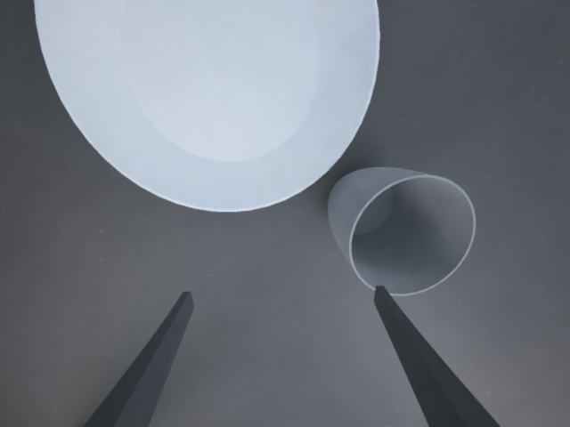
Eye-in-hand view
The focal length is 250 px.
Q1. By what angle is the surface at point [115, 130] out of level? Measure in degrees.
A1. 30

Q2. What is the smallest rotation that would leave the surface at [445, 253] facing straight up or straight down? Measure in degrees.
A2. 89

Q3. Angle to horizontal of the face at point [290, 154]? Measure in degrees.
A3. 28

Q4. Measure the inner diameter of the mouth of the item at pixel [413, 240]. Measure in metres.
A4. 0.092

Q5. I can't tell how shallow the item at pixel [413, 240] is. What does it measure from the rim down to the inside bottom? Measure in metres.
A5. 0.096

